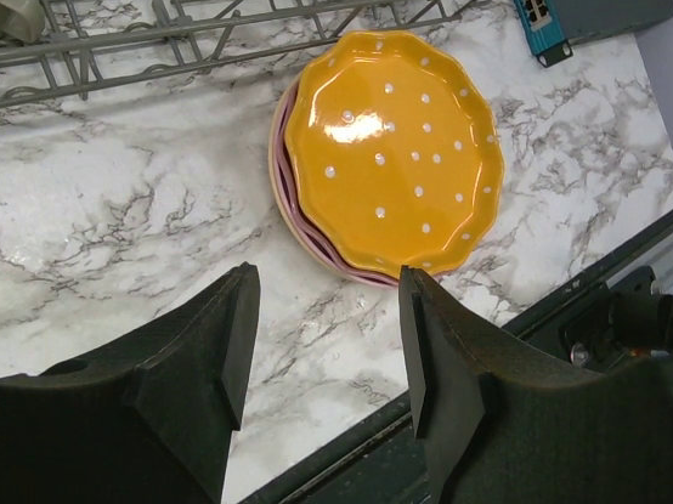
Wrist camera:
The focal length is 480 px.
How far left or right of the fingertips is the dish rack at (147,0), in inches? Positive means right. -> -5.6
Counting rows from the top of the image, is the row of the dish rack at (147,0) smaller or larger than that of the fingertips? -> smaller
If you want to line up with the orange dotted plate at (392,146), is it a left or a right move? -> right
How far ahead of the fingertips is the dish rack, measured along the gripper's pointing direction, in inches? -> 10.4
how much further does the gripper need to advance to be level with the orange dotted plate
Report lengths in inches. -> 8.1
